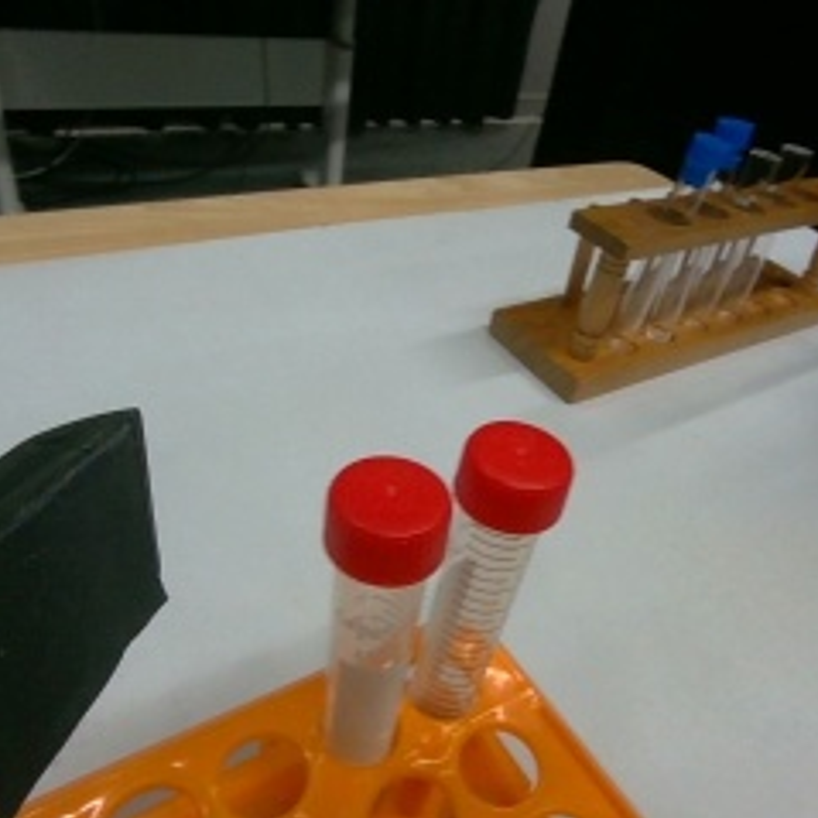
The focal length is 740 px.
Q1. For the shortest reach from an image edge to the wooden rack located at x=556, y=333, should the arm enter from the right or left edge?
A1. right

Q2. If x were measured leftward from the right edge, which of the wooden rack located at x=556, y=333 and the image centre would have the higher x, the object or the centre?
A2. the centre

